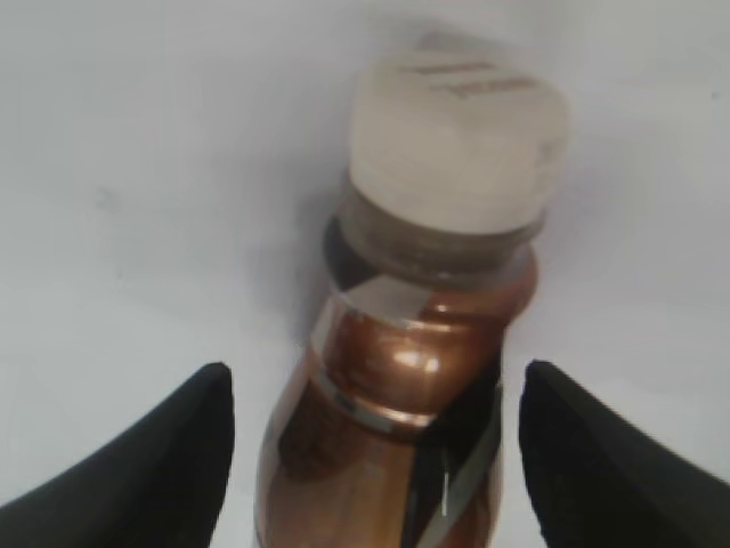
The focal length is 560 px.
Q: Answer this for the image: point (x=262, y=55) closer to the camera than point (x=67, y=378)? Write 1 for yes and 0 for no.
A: 1
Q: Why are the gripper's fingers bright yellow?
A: They aren't yellow; they're black.
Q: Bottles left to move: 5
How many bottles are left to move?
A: 5 bottles.
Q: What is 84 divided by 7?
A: 84 divided by 7 is 12.
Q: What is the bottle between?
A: The bottle is between two dark gripper fingers.
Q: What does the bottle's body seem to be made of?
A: It seems to be made of clear plastic.
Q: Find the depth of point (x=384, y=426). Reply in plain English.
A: It's 9.7 cm away.
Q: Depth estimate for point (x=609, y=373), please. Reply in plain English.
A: Somewhere near 14.6 cm.
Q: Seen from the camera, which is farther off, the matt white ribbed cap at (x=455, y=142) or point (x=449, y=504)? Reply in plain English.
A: Farther: point (x=449, y=504)
